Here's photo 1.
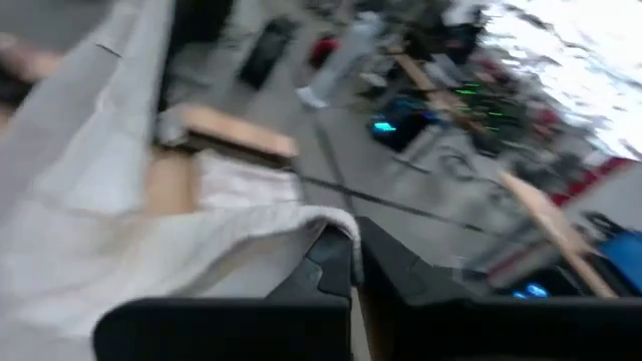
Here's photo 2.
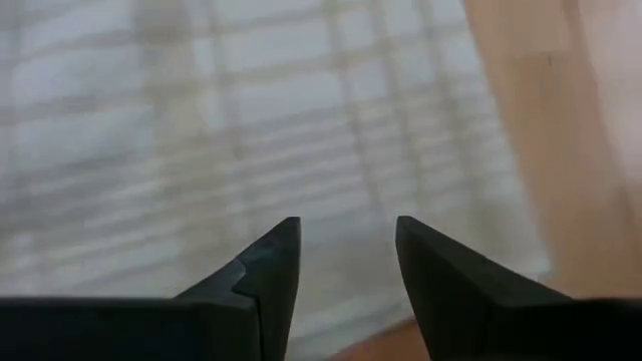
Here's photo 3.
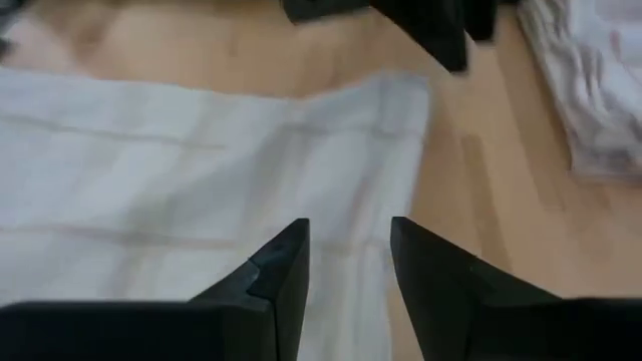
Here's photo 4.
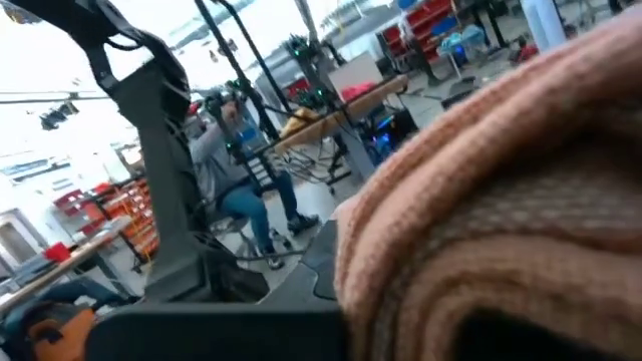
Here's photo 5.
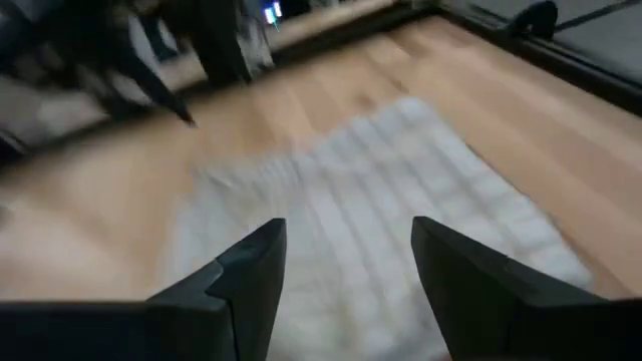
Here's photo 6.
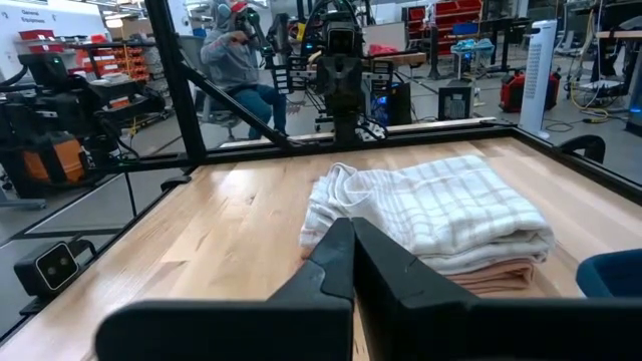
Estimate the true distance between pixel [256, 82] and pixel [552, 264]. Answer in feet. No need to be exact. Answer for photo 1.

Looks like 9 ft.

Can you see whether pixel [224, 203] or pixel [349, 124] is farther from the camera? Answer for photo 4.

Pixel [224, 203], I'd say.

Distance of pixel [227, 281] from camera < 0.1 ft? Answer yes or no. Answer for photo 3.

no

